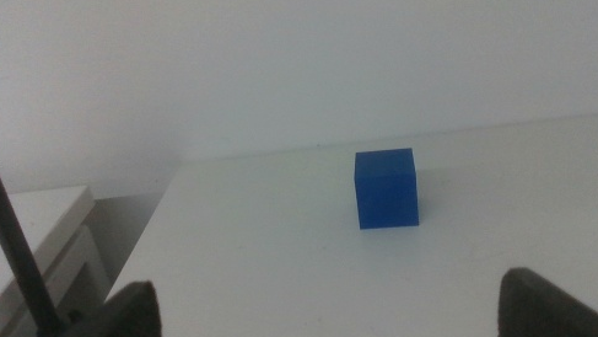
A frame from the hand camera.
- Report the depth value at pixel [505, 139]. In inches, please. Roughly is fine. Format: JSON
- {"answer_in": 23}
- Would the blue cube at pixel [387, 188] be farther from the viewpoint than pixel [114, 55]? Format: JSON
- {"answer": false}
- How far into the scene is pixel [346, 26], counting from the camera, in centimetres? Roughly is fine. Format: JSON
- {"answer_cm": 60}
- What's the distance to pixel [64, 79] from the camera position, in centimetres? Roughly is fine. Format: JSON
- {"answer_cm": 65}
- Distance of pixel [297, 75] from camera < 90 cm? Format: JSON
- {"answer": true}
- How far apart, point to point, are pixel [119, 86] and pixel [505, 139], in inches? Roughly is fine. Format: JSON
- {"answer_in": 17}
